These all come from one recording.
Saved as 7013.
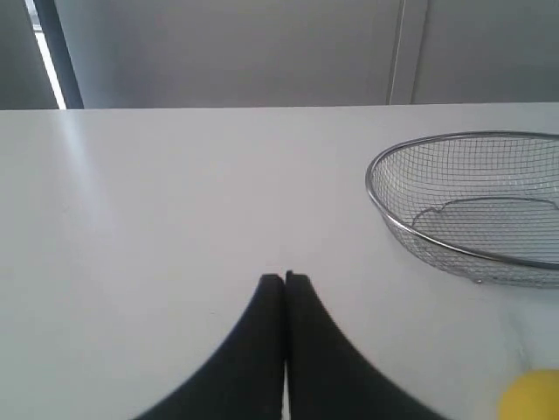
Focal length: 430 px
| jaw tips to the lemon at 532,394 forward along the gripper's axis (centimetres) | 7.9 |
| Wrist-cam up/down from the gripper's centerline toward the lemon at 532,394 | down |
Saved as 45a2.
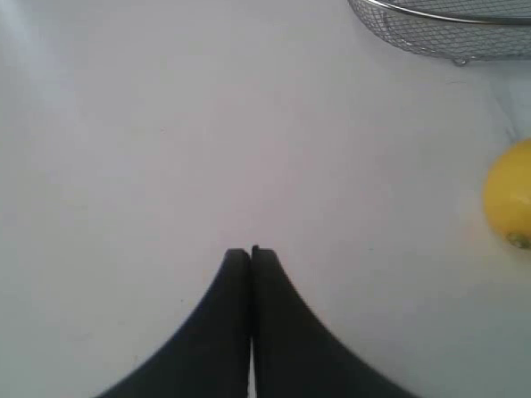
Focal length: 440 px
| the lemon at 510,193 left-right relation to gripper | right |
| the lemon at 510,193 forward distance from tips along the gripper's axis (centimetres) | 8.7 |
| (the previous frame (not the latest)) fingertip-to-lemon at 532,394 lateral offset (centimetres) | 13.5 to the right |
